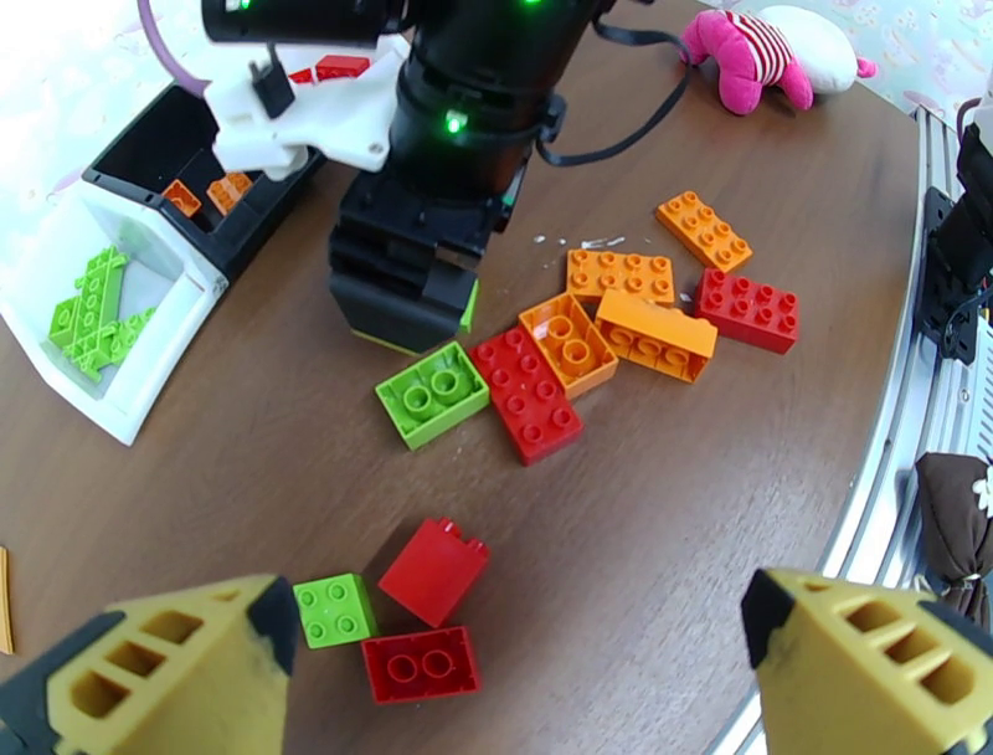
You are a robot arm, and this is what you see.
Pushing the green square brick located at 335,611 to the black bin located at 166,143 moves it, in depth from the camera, farther
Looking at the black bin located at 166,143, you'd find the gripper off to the right in this shot.
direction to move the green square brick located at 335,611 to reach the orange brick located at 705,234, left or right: right
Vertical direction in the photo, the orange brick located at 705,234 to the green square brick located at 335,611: down.
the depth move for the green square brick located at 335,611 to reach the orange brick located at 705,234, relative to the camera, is farther
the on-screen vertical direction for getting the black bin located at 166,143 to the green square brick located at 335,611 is down
